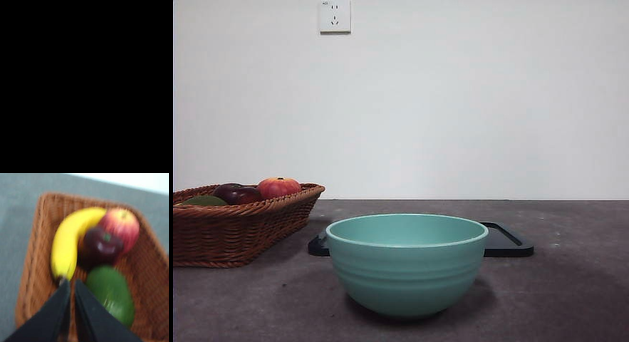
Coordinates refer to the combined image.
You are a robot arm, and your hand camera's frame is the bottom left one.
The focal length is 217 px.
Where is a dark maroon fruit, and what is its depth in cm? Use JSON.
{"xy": [100, 247], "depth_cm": 28.9}
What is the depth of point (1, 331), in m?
0.232
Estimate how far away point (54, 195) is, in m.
0.395
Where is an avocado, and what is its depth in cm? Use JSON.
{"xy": [112, 294], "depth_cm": 23.1}
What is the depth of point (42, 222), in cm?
32.4
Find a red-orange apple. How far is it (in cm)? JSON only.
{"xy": [121, 225], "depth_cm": 33.4}
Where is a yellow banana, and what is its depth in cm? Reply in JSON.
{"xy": [69, 241], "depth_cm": 30.5}
